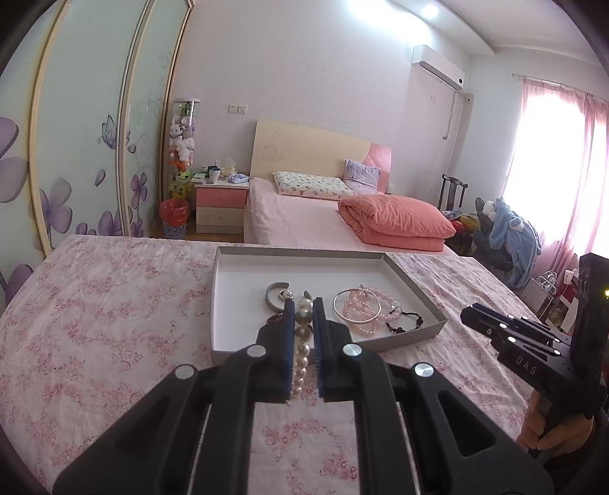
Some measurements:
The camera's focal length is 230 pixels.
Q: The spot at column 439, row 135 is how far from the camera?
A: The estimated depth of the spot at column 439, row 135 from the camera is 243.3 centimeters.
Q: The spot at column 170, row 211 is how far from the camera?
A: The estimated depth of the spot at column 170, row 211 from the camera is 166.4 centimeters.
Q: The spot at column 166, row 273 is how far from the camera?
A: The estimated depth of the spot at column 166, row 273 from the camera is 32.6 centimeters.
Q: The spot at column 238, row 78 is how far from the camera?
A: The estimated depth of the spot at column 238, row 78 from the camera is 165.9 centimeters.
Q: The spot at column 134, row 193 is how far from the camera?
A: The estimated depth of the spot at column 134, row 193 from the camera is 133.3 centimeters.
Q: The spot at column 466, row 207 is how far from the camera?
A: The estimated depth of the spot at column 466, row 207 from the camera is 245.4 centimeters.
